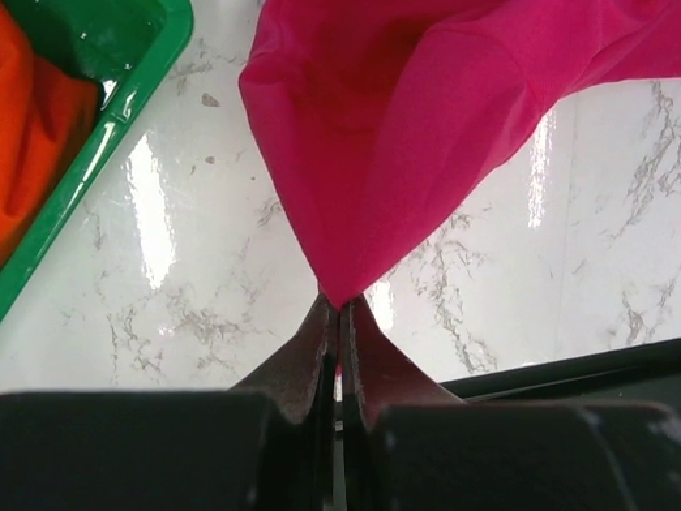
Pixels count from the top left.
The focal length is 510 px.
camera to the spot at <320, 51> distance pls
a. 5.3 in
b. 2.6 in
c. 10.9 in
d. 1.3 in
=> c
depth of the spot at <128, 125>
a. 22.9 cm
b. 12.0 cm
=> a
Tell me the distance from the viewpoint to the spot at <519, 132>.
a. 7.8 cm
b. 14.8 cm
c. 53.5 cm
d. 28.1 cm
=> d
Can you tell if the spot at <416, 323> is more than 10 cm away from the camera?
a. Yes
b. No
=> a
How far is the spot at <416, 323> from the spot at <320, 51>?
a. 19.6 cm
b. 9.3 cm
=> a
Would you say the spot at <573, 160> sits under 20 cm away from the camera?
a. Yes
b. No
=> b
